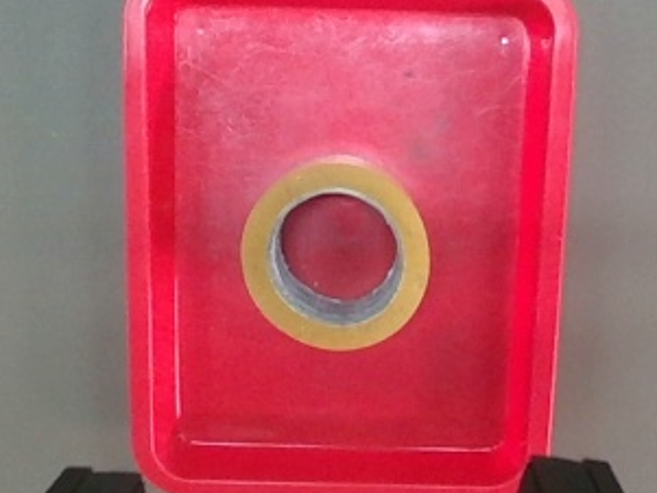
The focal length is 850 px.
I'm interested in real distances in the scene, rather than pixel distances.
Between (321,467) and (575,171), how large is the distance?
0.824 ft

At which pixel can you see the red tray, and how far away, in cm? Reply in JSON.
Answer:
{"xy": [210, 79], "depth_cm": 52.5}

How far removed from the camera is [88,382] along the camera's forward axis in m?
0.573

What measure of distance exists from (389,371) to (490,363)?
0.217ft

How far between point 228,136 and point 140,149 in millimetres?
55

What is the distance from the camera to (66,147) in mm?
541

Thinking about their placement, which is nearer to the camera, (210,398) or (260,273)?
(260,273)

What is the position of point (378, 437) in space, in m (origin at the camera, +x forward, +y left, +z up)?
(0.566, -0.034, -0.127)

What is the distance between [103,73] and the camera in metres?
0.530

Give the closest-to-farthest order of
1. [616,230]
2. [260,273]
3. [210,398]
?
[260,273], [616,230], [210,398]

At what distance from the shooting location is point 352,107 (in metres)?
0.523

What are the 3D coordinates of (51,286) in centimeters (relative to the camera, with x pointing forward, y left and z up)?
(56.0, 17.8, -2.6)

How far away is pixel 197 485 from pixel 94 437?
82 millimetres

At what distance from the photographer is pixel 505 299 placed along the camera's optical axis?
0.542 meters

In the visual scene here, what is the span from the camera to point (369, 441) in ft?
1.861

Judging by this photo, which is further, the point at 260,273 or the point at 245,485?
the point at 245,485

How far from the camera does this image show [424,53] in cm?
51.3

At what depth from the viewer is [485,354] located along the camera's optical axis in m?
0.550
